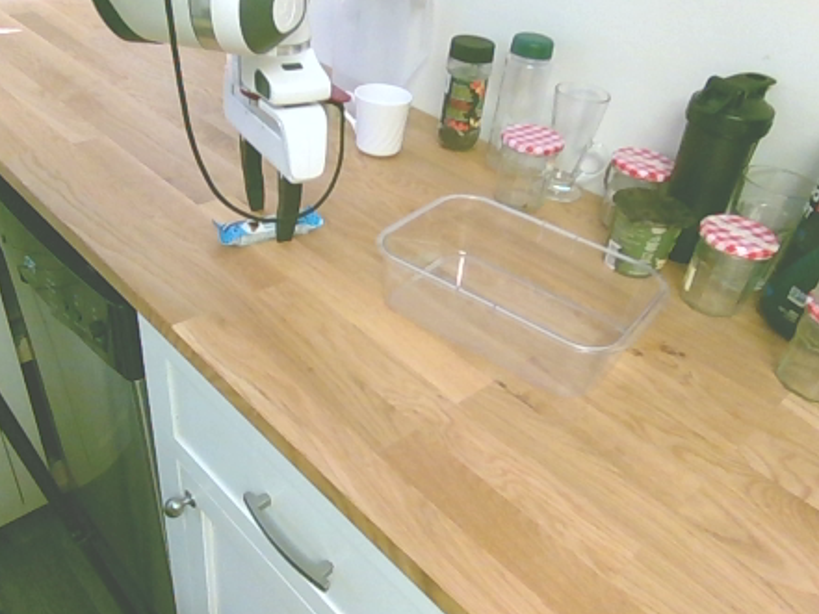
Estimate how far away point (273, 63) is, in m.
0.72
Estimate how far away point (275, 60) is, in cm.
72.0
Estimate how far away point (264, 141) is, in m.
0.78
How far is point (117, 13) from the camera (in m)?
0.64
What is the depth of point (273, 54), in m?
0.72
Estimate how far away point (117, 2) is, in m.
0.62
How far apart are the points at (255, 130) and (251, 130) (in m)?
0.01
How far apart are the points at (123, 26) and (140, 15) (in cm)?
2.7
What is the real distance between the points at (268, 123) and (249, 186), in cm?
12.9
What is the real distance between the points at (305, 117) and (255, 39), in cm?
10.6
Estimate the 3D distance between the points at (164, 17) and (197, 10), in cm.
3.5
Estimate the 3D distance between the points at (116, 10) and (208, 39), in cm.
8.4
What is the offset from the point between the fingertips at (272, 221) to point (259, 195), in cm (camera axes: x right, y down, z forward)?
-1.9, -3.5, 1.8
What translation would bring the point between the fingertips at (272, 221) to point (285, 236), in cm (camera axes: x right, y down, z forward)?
2.1, 2.3, -3.8
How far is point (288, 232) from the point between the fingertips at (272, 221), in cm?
5.0
